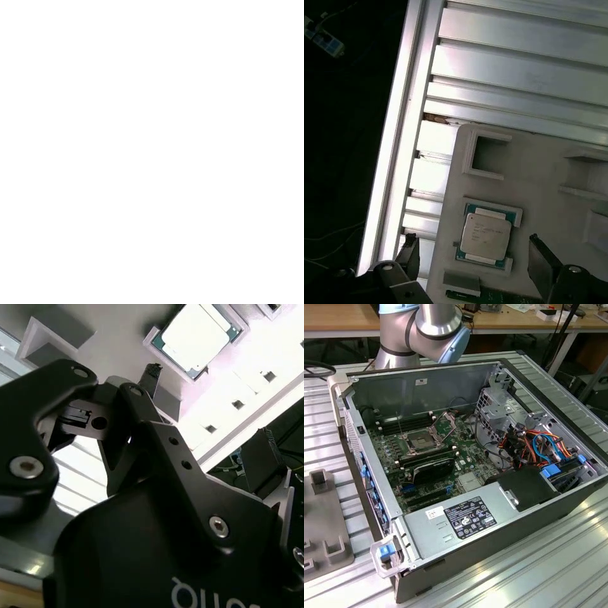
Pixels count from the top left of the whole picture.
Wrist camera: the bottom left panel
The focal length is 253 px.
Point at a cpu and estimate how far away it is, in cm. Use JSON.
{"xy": [194, 333], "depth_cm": 19.2}
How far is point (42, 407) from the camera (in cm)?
7.7
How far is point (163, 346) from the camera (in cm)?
20.1
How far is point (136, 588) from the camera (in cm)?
5.5
